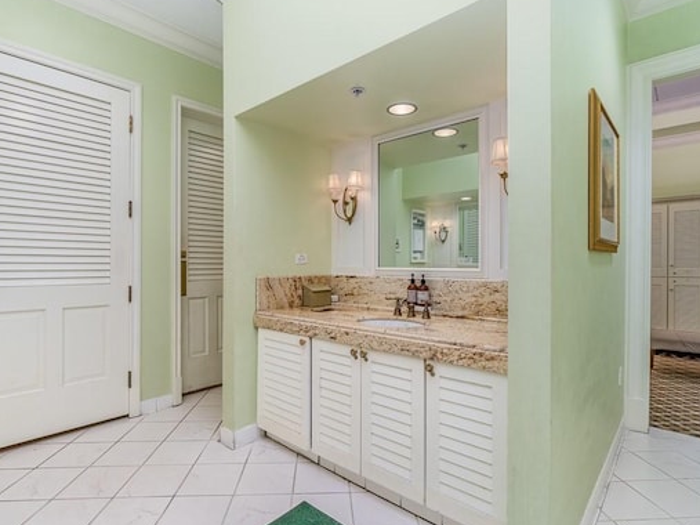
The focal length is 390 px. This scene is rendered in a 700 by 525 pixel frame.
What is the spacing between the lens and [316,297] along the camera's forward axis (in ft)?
8.56

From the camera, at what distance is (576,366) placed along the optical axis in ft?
4.74

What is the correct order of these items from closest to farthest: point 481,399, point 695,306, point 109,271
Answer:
point 481,399 → point 109,271 → point 695,306

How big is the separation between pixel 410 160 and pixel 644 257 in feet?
5.52

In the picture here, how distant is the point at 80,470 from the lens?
209 centimetres

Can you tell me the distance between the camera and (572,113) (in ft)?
4.58

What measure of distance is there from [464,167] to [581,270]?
101cm

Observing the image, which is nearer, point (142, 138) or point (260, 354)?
point (260, 354)

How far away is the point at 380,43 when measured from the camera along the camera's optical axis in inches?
64.6

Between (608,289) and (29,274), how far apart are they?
11.0 ft

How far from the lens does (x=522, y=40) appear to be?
1232 mm

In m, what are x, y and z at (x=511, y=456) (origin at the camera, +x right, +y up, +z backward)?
(0.54, -0.65, -1.26)

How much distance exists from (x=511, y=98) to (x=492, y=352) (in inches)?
33.9

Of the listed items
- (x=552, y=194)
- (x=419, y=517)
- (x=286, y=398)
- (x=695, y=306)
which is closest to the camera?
(x=552, y=194)

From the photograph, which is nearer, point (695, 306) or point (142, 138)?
point (142, 138)

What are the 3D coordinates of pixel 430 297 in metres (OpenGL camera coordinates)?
(0.49, -0.22, -2.37)

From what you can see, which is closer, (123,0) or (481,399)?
(481,399)

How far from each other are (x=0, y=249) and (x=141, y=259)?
2.51 feet

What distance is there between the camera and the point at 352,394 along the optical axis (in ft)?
6.24

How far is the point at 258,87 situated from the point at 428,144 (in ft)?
3.51

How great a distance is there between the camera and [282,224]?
264cm

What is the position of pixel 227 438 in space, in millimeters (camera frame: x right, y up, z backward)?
(-761, -1096, -2378)

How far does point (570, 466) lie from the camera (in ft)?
4.55
